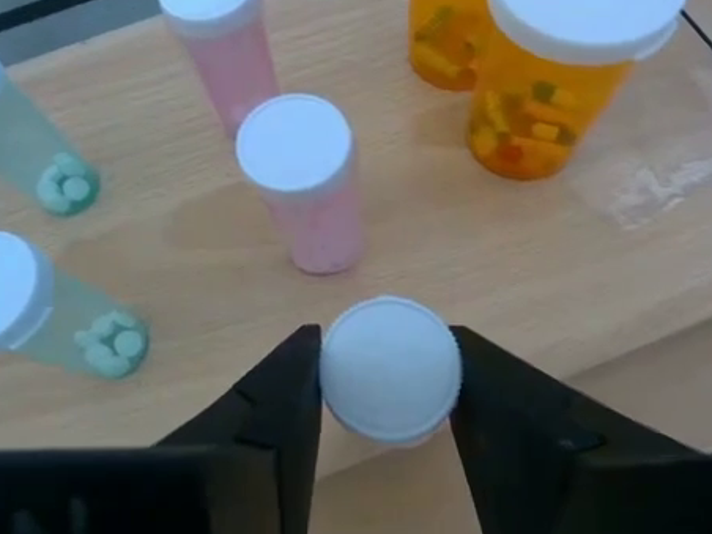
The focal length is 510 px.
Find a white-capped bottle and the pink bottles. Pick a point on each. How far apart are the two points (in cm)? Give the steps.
White-capped bottle: pixel (391, 370), depth ≈ 9.5 cm
Pink bottles: pixel (300, 180), depth ≈ 11.4 cm
Offset across the image ≈ 4.3 cm
Depth offset = 11.4 − 9.5 = 1.9 cm
Distance = √(offset across the image² + depth offset²) = √(4.3² + 1.9²) = 4.7 cm
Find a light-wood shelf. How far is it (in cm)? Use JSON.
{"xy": [648, 216], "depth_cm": 17.0}
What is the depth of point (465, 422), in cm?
9.1
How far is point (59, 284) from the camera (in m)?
0.120
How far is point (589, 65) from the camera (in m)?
0.122
